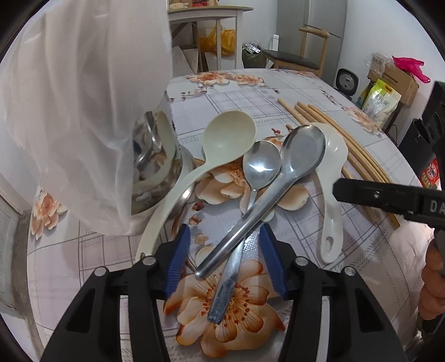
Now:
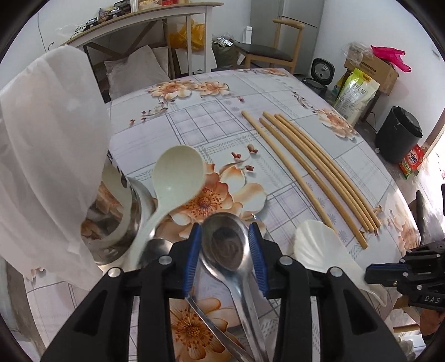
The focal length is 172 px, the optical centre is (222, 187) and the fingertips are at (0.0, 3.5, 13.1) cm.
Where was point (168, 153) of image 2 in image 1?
[220, 117]
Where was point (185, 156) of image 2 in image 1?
[238, 120]
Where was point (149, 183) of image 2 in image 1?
[190, 147]
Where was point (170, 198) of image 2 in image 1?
[218, 154]
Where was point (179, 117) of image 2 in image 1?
[219, 98]
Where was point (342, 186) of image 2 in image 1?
[373, 169]
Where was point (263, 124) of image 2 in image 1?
[298, 111]
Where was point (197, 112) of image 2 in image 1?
[236, 96]
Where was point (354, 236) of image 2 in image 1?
[387, 216]
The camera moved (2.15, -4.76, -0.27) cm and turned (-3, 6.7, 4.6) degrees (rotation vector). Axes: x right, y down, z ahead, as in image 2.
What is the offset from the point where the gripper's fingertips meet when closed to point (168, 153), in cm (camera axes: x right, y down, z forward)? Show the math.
Same point in image 1: (220, 117)
Lens distortion: too large to triangulate
Depth by eye ≈ 16.9 cm
Right of the camera ≈ -5.6 cm
Down from the camera ≈ -3.5 cm
From the fingertips = (right, down, depth) - fingertips = (-5.6, -3.5, 16.9) - (0.0, 3.5, 13.1) = (-5.6, -7.0, 3.8) cm
Between the fingers? no
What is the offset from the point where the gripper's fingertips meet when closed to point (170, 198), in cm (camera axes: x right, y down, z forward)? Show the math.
Same point in image 1: (218, 154)
Lens distortion: small
Without the rotation = (218, 154) rotated by (3, -6.7, -4.6) degrees = (195, 145)
Shift in y = 145 - 198 = -53 px
Pixels from centre = 145 - 187 = -42 px
Depth = (focal length * move down - pixels from centre * move ahead) / shift = (172 * (-4.76) - (-42) * (-0.27)) / (-53) = (-818.72 - 11.34) / (-53) = -830.06 / (-53) = 15.7 cm
Right of the camera ≈ -4.9 cm
Down from the camera ≈ 1.0 cm
From the fingertips = (right, down, depth) - fingertips = (-4.9, 1.0, 15.7) - (0.0, 3.5, 13.1) = (-4.9, -2.5, 2.6) cm
Between the fingers? no
